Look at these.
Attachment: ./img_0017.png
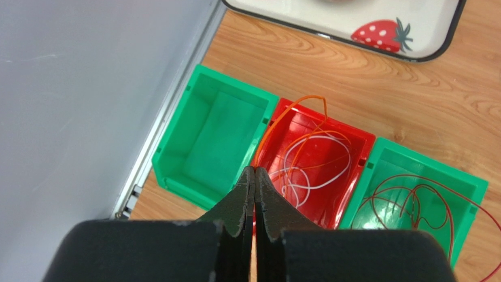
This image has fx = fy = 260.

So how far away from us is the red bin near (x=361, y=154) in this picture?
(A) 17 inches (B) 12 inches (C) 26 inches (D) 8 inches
B
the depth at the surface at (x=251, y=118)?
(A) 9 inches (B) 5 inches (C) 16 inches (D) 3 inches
C
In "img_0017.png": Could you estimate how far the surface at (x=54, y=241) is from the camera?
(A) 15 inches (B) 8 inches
A
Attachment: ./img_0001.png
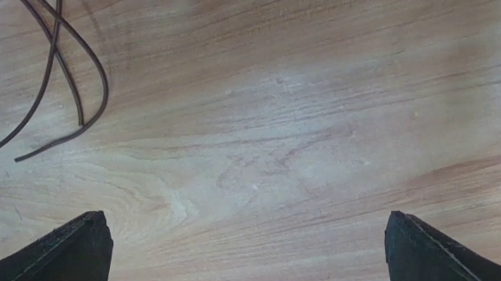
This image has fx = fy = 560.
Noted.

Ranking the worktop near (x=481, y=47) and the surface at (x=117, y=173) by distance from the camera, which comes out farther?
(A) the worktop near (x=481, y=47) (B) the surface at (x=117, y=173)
B
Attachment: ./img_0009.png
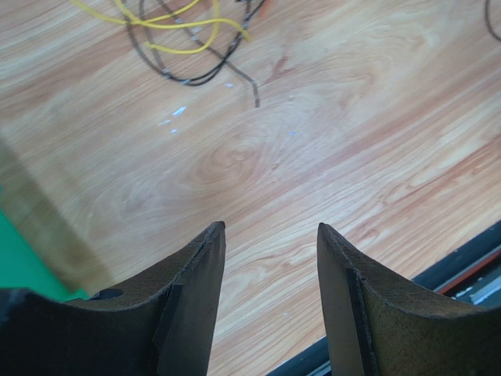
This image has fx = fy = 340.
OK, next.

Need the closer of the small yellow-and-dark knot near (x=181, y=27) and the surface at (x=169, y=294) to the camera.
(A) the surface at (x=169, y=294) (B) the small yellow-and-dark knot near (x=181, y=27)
A
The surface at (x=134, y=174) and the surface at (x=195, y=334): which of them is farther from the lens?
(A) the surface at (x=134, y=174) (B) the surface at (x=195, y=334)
A
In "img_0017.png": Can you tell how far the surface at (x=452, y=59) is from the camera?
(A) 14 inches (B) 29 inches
A
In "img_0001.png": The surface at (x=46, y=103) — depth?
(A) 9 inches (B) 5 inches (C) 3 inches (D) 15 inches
A
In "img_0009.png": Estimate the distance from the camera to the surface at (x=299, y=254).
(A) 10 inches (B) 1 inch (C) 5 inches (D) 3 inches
A
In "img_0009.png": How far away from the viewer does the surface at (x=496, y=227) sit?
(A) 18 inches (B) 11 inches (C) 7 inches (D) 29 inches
B
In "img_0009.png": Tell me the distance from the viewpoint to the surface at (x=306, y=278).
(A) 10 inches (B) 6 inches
A
